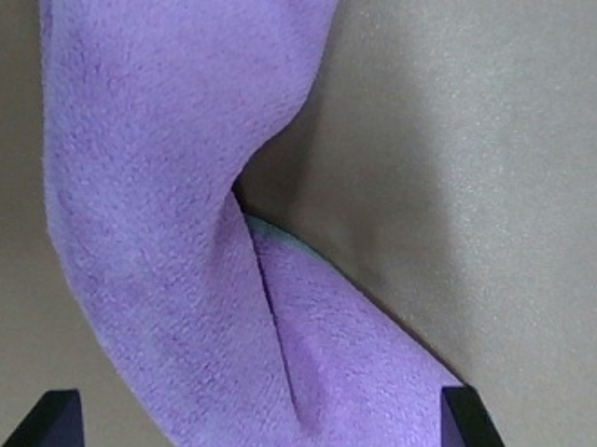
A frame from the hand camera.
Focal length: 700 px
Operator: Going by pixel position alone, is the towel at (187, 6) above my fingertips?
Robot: Yes.
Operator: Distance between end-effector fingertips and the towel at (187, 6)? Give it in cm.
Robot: Approx. 10.1cm.
